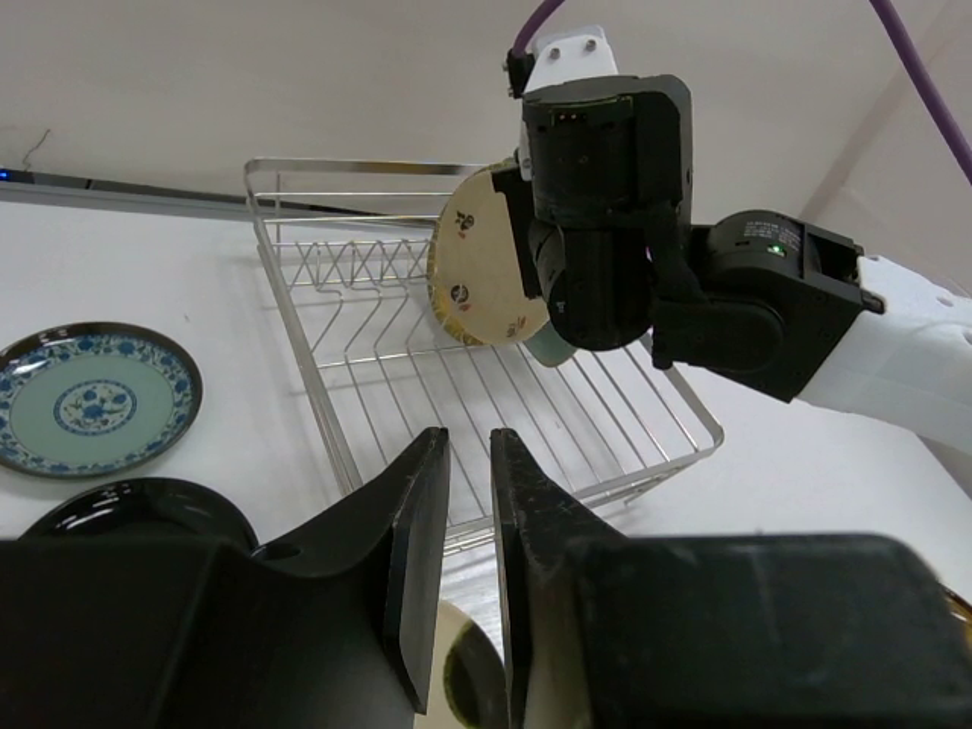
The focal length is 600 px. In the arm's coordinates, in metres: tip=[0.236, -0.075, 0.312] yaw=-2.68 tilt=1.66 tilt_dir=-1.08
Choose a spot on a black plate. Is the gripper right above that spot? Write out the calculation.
Black plate: at (143, 508)
Going straight down, the gripper lands: below the image
Gap right in the image ≈ -0.152 m
Gap up in the image ≈ 0.123 m
Image right, in the arm's axes = (cos(yaw), sin(yaw)) = (cos(-2.68), sin(-2.68)) = (-0.895, -0.445)
Image up, in the arm's axes = (-sin(yaw), cos(yaw)) = (0.445, -0.895)
Move = gap right × image right + gap up × image up = -0.152 × (-0.895, -0.445) + 0.123 × (0.445, -0.895) = (0.191, -0.042) m
New position = tip + move = (0.236, -0.075) + (0.191, -0.042) = (0.427, -0.117) m
Length of the move = √(0.191² + (-0.042)²) = 0.196 m
Lined up (within 0.02 m)? 0.196 ≥ 0.02, so no
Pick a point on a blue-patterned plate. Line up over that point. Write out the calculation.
Blue-patterned plate: at (99, 395)
Going straight down, the gripper lands: below the image
Gap right in the image ≈ -0.220 m
Gap up in the image ≈ 0.216 m
Image right, in the arm's axes = (cos(yaw), sin(yaw)) = (cos(-2.68), sin(-2.68)) = (-0.895, -0.445)
Image up, in the arm's axes = (-sin(yaw), cos(yaw)) = (0.445, -0.895)
Move = gap right × image right + gap up × image up = -0.220 × (-0.895, -0.445) + 0.216 × (0.445, -0.895) = (0.293, -0.095) m
New position = tip + move = (0.236, -0.075) + (0.293, -0.095) = (0.529, -0.170) m
Length of the move = √(0.293² + (-0.095)²) = 0.308 m
Lined up before moving (within 0.02 m)? 0.308 ≥ 0.02, so no
